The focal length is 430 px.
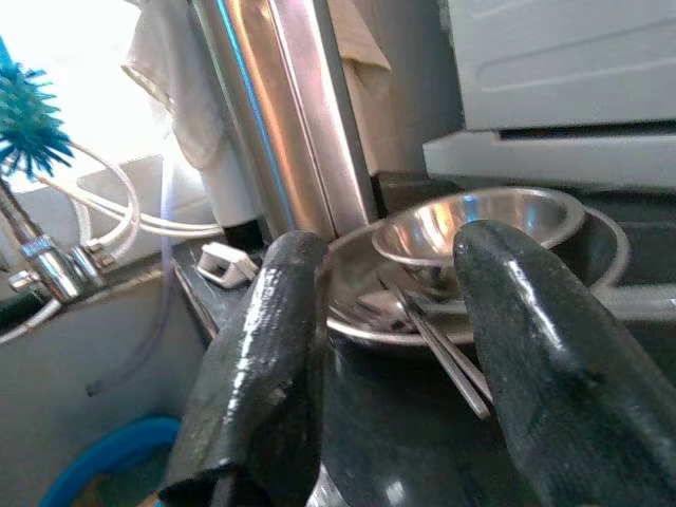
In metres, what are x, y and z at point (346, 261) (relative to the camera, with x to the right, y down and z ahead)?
(0.006, 0.011, 0.305)

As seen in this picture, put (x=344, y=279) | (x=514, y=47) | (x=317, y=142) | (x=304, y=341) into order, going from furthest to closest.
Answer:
(x=514, y=47)
(x=317, y=142)
(x=344, y=279)
(x=304, y=341)

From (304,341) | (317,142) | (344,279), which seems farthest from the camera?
(317,142)

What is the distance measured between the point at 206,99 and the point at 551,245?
34.1 cm

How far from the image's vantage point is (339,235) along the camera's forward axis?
391mm

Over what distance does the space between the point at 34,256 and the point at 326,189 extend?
0.770 ft

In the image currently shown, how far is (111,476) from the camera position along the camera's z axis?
0.48 meters

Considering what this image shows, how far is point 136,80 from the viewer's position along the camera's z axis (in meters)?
0.42

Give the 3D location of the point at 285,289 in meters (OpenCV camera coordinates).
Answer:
(-0.008, 0.007, 0.068)

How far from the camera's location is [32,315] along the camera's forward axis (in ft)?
1.46

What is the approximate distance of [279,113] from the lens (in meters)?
0.35

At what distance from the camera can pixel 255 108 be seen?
34.5cm

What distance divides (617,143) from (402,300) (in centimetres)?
30.4

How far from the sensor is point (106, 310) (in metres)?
0.48

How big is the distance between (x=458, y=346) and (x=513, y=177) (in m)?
0.39

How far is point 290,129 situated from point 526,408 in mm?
320

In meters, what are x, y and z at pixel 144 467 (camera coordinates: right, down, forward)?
(-0.226, 0.258, 0.485)

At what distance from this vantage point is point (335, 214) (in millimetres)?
384

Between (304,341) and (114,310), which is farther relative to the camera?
(114,310)

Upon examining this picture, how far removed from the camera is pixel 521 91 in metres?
0.47

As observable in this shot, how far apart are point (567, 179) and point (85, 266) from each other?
1.554ft

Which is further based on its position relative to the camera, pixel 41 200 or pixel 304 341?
pixel 41 200

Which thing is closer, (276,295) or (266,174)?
(276,295)
